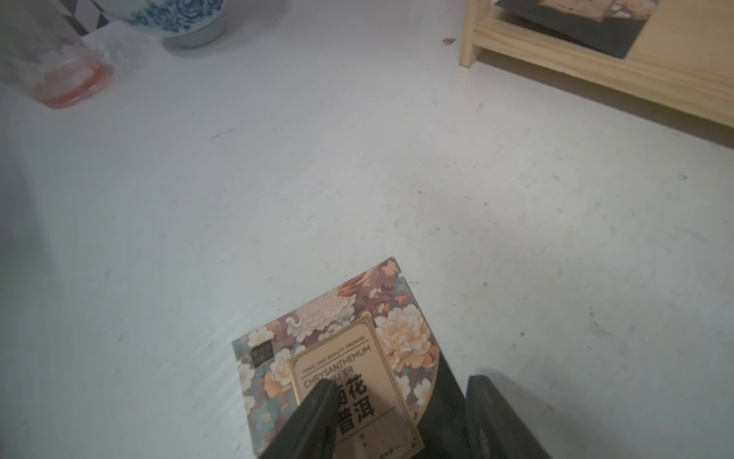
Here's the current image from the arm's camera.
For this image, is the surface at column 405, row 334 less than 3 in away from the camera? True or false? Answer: false
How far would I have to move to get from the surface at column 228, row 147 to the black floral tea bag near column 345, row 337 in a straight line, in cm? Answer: Looks like 14.3 cm.
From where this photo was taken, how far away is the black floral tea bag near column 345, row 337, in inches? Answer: The depth is 4.4 in.
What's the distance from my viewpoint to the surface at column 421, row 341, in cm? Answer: Approximately 10.9 cm.
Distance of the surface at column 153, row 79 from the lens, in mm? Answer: Approximately 215 mm.
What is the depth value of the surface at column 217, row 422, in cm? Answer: 10.4 cm from the camera.
